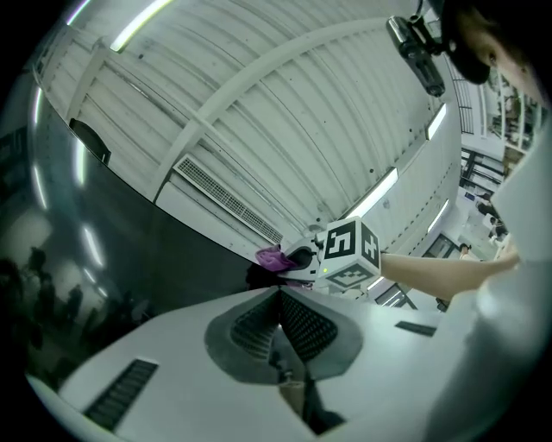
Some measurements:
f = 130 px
depth reading for the cloth @ (x=272, y=257): 0.25 meters.
pixel (x=354, y=252) to the cloth @ (x=272, y=257) straight line: 0.15 meters.
distance from camera to pixel (x=346, y=243): 0.16 meters.
depth reading for pixel (x=274, y=129): 1.09 meters.
